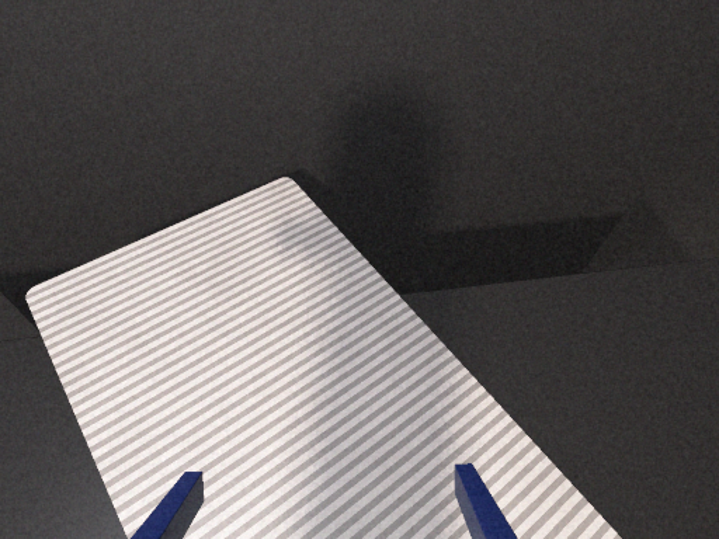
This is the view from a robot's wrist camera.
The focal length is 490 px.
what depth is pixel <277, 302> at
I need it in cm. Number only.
43.6
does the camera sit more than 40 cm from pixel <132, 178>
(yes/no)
Yes.
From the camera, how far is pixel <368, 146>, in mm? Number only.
657
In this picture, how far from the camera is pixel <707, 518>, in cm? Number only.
35.4
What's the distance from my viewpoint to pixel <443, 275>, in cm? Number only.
95.4
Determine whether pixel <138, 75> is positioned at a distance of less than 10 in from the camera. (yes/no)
No.
